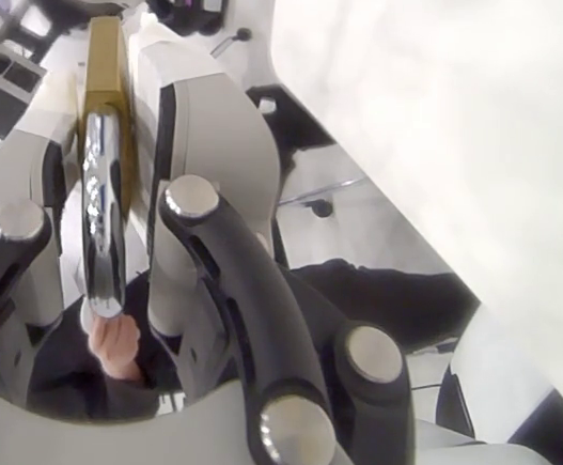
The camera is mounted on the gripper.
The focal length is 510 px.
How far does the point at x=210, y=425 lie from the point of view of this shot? 0.071m
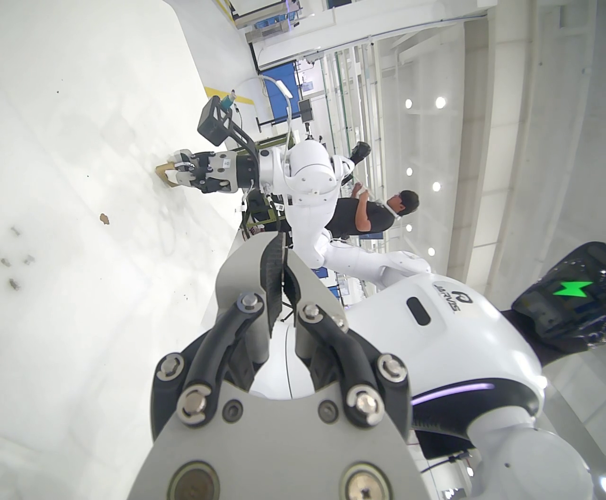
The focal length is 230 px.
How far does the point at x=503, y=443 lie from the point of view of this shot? 0.269m
